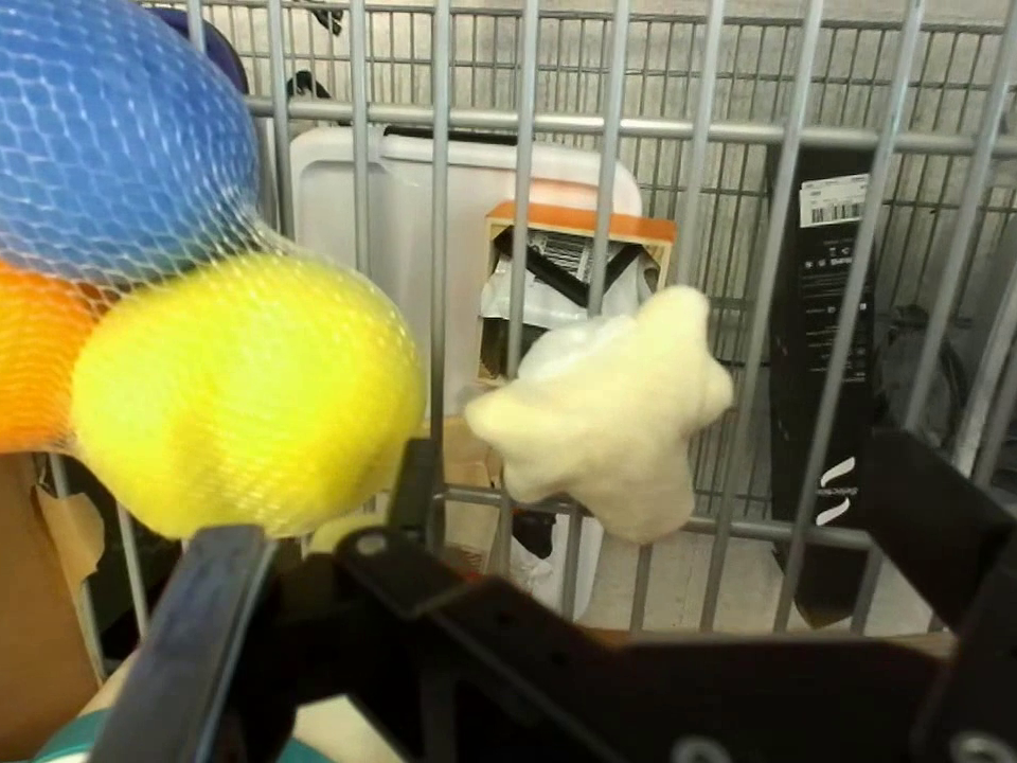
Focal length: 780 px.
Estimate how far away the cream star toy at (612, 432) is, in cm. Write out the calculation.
True span ~ 5.9 cm
Edge pixels: (501, 474), (733, 387)
Span in the image = sqrt((733 - 501)**2 + (474 - 387)**2) = 248 px
Depth = focal length * true span / span in the image = 780 * 5.9 / 248 = 18.6 cm
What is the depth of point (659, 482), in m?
0.182
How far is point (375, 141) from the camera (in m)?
0.603
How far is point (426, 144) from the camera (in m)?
0.590
